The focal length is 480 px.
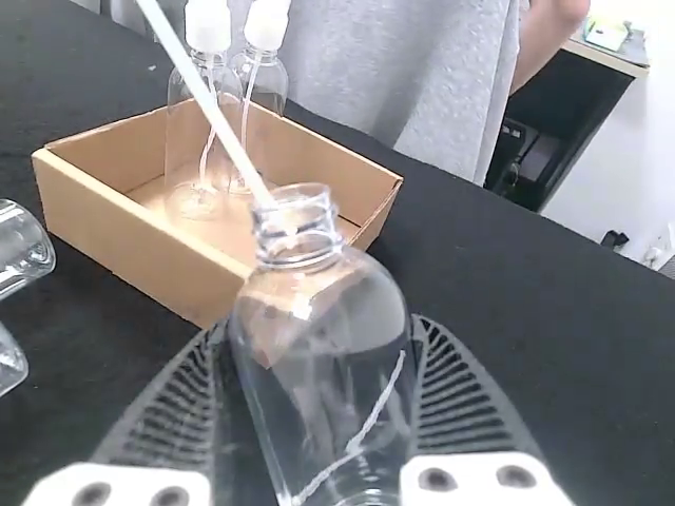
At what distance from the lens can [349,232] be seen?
1.070 ft

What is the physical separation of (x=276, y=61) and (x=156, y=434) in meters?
0.259

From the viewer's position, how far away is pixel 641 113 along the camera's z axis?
4.030ft

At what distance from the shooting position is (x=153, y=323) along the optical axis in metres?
0.237

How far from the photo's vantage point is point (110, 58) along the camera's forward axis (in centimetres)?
41.3

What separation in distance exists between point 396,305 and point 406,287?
0.618 feet

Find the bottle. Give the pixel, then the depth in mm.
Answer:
[316,317], 105 mm

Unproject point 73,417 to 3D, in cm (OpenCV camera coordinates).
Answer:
(-10.5, 6.9, 19.6)

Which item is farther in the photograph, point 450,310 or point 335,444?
point 450,310

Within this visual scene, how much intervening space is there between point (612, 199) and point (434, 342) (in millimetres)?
1452

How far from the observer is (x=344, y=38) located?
1.586 feet

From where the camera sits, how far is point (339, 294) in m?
0.106

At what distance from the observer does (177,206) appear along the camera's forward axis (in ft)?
0.991

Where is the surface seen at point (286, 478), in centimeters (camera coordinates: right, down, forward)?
(-1.0, 5.2, 10.9)

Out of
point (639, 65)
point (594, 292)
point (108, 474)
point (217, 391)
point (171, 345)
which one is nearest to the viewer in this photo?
point (108, 474)

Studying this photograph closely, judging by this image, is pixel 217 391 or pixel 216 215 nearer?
pixel 217 391

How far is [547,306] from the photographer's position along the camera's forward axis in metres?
0.319

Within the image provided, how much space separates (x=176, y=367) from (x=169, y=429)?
0.017 meters
